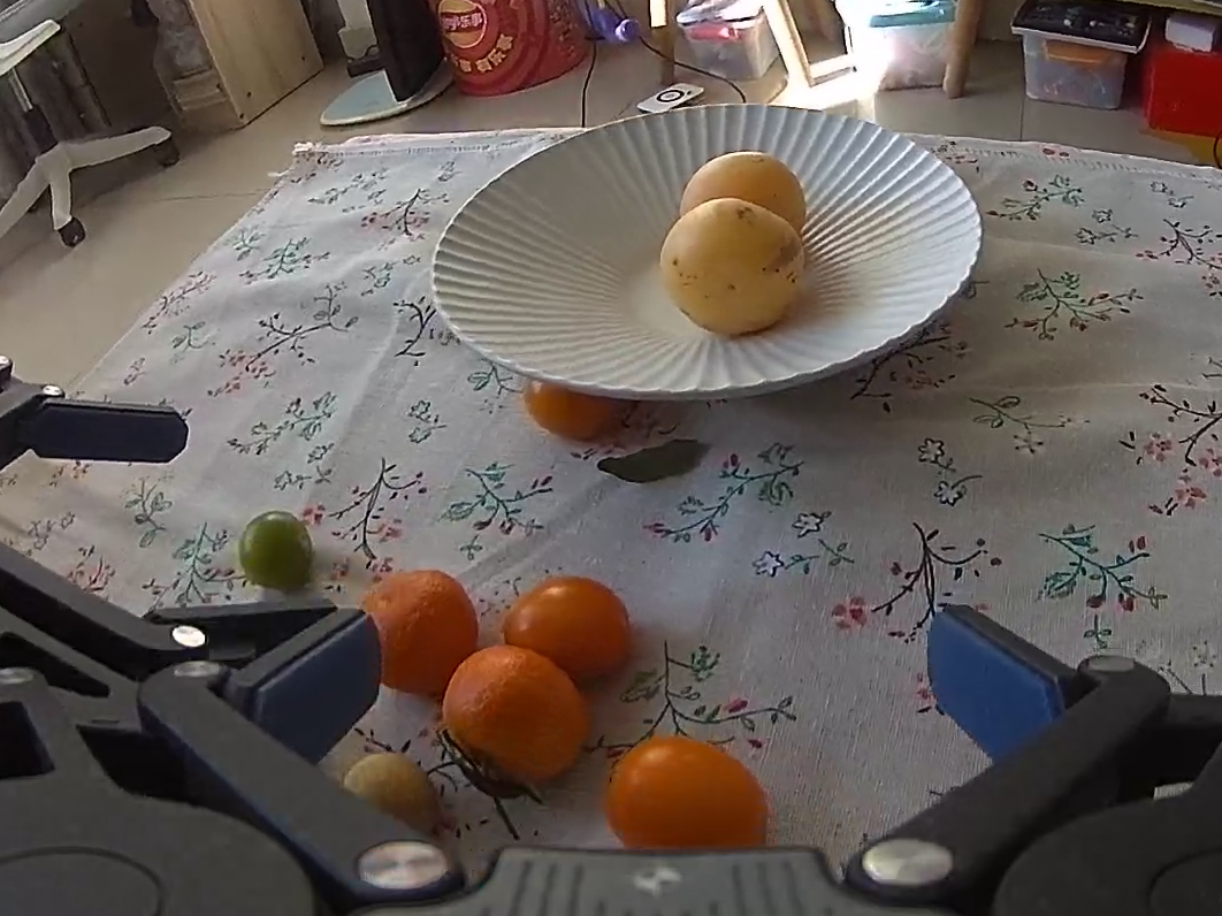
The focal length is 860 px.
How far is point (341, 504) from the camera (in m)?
0.311
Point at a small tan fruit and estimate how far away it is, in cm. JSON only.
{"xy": [391, 788], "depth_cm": 20.4}
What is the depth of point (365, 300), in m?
0.399
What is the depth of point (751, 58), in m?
1.220
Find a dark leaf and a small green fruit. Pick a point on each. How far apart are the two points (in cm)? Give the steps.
Dark leaf: pixel (650, 460), depth ≈ 29.7 cm
Small green fruit: pixel (276, 549), depth ≈ 27.6 cm
Difference in the image plane ≈ 13.4 cm
Depth difference = 29.7 − 27.6 = 2.1 cm
Total distance = √(difference in the image plane² + depth difference²) = √(13.4² + 2.1²) = 13.6 cm
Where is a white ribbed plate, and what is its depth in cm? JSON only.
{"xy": [547, 328], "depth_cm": 31.7}
